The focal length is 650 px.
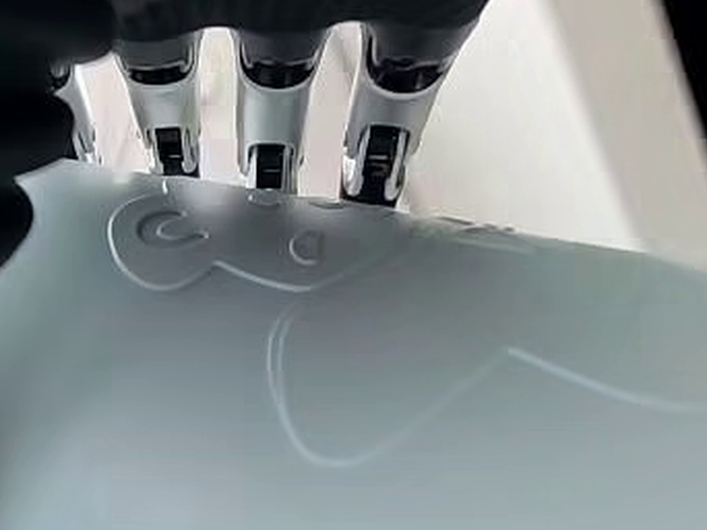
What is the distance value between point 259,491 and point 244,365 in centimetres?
2.0

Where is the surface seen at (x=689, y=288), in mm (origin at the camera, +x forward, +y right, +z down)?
(122, 54, 4)

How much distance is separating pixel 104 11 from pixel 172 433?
0.061 m

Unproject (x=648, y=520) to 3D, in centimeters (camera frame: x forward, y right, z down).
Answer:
(10.8, 4.3, 3.9)

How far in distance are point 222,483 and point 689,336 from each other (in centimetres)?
7.8

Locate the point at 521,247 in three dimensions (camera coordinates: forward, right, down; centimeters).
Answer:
(12.2, 2.8, -0.3)

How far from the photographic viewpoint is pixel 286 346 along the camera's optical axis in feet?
0.350

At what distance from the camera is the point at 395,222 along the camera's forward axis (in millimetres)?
125

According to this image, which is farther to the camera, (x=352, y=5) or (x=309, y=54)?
(x=309, y=54)

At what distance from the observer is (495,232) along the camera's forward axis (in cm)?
12.5

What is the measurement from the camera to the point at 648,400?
0.367ft

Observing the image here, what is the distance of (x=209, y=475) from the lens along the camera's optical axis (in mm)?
95

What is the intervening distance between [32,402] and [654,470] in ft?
0.316

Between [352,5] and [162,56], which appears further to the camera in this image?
[162,56]

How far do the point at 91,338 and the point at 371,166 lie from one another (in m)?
0.092

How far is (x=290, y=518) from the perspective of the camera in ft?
0.321

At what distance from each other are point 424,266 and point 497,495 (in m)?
0.039

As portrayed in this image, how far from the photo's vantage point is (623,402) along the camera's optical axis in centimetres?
11.1

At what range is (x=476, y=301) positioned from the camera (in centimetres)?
11.3

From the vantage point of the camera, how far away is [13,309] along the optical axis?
0.328 feet
